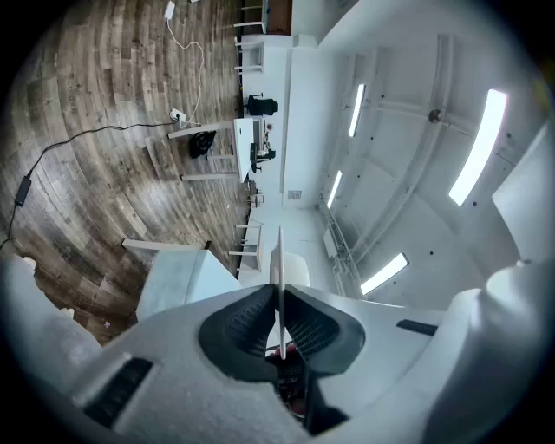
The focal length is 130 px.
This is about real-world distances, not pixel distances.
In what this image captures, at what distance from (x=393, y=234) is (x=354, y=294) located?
1733 millimetres

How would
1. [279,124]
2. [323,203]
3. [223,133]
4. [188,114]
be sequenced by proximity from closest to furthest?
[188,114]
[223,133]
[279,124]
[323,203]

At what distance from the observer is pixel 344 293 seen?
2.680 m

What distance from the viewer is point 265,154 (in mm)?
3844

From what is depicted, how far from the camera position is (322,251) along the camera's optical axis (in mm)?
4117

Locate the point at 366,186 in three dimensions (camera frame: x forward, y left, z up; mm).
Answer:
(2874, -2242, 867)

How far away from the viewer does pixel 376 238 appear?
7.900 ft

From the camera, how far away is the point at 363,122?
2.382m

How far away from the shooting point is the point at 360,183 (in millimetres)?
3094

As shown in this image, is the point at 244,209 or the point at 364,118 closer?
the point at 364,118

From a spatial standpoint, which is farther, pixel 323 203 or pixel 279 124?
pixel 323 203

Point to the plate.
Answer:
[280, 257]

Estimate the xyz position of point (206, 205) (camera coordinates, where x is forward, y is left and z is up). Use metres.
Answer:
(1.886, 1.094, 0.238)

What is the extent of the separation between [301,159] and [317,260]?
132.08 inches

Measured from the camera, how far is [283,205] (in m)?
5.558

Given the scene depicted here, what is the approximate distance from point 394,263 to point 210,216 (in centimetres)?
290.3

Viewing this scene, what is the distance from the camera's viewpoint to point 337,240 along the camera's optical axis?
11.166ft

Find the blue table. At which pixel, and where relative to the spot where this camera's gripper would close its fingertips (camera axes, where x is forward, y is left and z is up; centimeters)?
(178, 281), offset (32.1, 41.2, -19.6)

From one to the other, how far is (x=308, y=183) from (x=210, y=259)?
4.754 m
